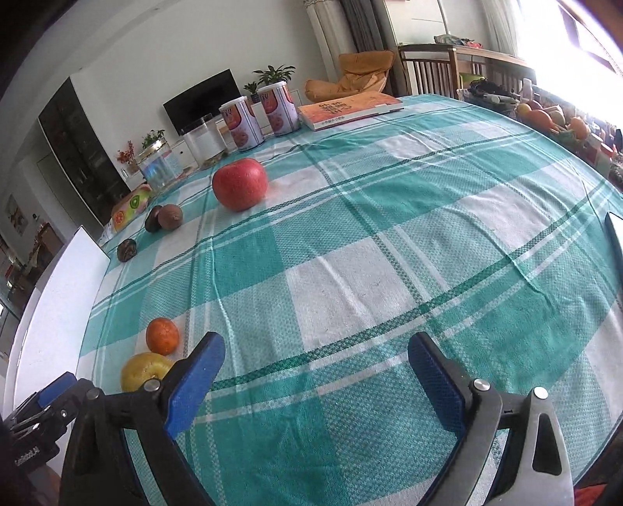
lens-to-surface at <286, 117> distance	434mm
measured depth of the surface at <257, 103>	2136mm
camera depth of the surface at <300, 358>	141mm
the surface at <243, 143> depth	450mm
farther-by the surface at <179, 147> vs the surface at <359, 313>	2036mm
